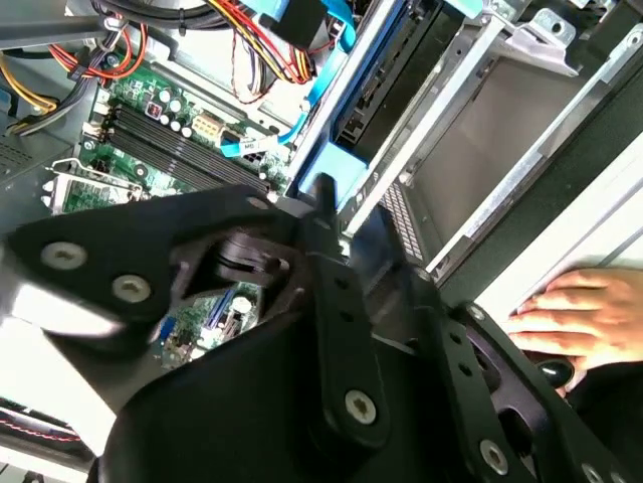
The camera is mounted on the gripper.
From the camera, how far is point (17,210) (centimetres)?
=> 28.9 cm, roughly.
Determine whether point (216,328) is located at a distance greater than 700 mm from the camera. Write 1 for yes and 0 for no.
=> 0
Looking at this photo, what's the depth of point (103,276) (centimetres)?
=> Approximately 6.7 cm.
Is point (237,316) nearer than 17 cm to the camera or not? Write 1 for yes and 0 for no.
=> 0
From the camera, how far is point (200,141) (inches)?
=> Depth: 12.2 in.
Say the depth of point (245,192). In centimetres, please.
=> Somewhere near 11.4 cm.
